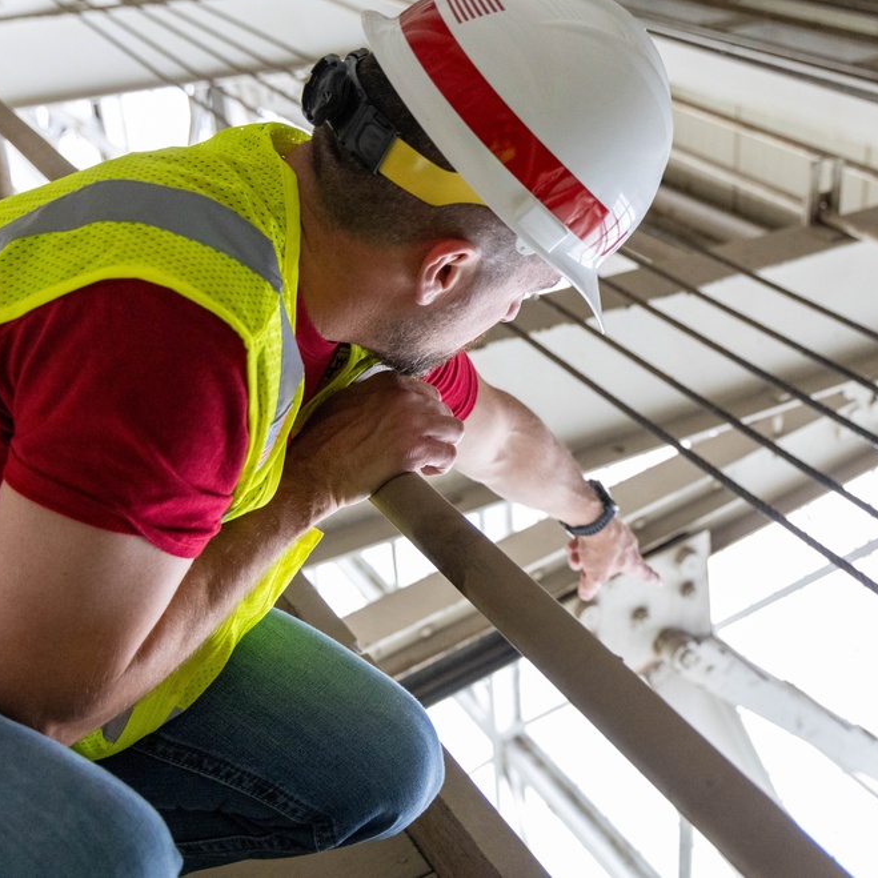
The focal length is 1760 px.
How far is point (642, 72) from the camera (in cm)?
140.1
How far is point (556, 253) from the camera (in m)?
1.41
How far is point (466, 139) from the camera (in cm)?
134.2
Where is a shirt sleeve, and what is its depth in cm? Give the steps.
Position in the image: (124, 411)
Edge pixels: (36, 312), (220, 525)
Span in the image = √((220 − 36)² + (525 − 312)²) = 281 px
True span ≈ 18.4 cm
Distance = focal length × true span / span in the image = 1760 × 18.4 / 281 = 115.2 cm
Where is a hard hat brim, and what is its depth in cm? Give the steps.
Position in the image: (478, 160)
Edge pixels: (361, 16), (604, 328)
Span in the image = √((604 − 361)² + (328 − 16)²) = 395 px
True span ≈ 30.5 cm
Distance = focal length × true span / span in the image = 1760 × 30.5 / 395 = 135.9 cm
